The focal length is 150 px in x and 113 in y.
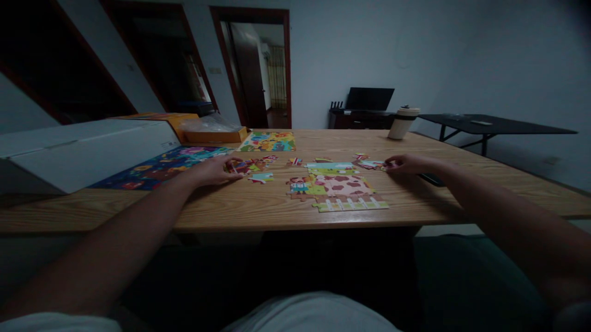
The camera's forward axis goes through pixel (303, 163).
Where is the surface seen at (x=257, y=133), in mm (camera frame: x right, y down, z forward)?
(-245, -212, 788)

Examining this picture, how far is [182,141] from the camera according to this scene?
0.61 meters

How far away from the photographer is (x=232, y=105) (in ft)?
8.01

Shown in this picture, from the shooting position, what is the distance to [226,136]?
63.7cm

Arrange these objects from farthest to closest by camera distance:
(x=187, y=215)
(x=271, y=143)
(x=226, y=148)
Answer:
(x=271, y=143)
(x=226, y=148)
(x=187, y=215)

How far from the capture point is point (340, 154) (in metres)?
0.56

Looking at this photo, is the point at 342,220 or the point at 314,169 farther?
the point at 314,169

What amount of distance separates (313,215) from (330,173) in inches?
7.13

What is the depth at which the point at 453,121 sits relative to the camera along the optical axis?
5.196 ft

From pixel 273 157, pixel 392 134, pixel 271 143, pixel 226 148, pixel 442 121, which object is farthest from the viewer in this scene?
pixel 442 121

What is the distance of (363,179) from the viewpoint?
410 mm

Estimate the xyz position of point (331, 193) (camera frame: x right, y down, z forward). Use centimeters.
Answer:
(6.8, 9.5, 35.0)

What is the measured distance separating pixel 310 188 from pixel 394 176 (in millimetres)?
257

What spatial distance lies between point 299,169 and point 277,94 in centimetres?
676.2

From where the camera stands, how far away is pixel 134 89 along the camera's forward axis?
1.87 meters

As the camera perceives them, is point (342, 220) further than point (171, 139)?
No

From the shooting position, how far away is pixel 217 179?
335mm

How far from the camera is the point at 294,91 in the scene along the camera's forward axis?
236.8cm

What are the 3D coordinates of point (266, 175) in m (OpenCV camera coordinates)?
(-0.103, 0.047, 0.416)

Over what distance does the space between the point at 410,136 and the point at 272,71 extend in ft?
20.79

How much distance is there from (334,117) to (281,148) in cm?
225.6

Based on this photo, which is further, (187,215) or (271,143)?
(271,143)

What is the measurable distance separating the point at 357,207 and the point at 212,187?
0.35 metres
